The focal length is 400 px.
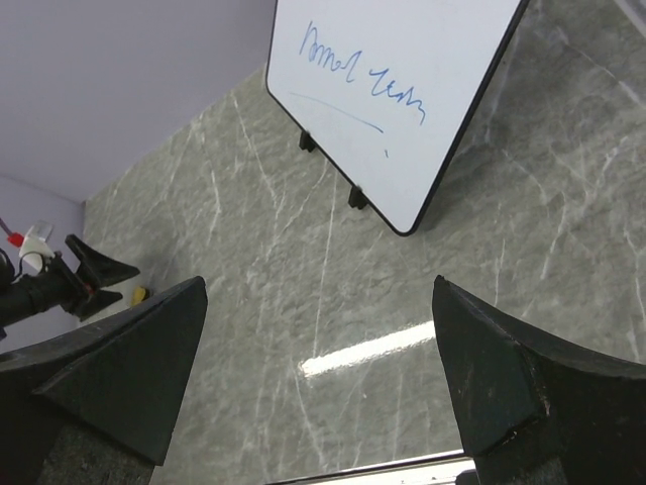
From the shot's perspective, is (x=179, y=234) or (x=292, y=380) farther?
(x=179, y=234)

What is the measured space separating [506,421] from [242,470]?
55.4 centimetres

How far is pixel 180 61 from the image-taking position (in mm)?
739

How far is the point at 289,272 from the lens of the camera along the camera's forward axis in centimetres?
59.1

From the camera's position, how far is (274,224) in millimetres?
635

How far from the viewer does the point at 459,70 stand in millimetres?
364

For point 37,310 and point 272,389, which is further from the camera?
point 37,310

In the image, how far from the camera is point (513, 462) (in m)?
0.083

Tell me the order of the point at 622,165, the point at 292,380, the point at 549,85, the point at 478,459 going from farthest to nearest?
the point at 292,380
the point at 549,85
the point at 622,165
the point at 478,459

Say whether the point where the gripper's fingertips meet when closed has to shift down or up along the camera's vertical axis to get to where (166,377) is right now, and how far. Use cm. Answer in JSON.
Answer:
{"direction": "down", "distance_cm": 2.2}

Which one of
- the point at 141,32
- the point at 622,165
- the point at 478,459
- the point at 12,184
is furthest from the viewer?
the point at 12,184

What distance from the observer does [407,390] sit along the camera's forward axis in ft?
1.476

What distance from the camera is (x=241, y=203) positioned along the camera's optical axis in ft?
2.266

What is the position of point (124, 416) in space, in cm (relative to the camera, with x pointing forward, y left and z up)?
(9.3, 4.9, -4.2)

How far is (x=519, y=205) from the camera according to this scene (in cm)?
44.0

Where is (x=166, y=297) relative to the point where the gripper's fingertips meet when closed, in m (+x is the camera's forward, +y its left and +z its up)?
(-0.029, 0.045, 0.001)

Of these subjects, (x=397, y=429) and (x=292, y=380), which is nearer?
(x=397, y=429)

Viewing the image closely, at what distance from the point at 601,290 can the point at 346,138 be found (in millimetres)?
338

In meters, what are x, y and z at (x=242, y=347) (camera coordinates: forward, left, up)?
(0.599, 0.133, -0.161)

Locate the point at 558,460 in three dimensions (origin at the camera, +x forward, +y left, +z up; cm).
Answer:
(6.8, -3.9, -3.8)

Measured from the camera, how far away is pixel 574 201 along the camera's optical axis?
410mm

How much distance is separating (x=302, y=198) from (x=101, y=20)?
45.0cm

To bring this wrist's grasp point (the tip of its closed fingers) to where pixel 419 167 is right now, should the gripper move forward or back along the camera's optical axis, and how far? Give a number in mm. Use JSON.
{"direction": "forward", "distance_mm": 280}

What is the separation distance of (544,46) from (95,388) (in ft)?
1.851

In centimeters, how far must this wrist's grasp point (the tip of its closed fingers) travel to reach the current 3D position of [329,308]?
39.3

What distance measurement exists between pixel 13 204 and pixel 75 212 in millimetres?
135

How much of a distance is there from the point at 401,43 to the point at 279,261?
0.343 metres
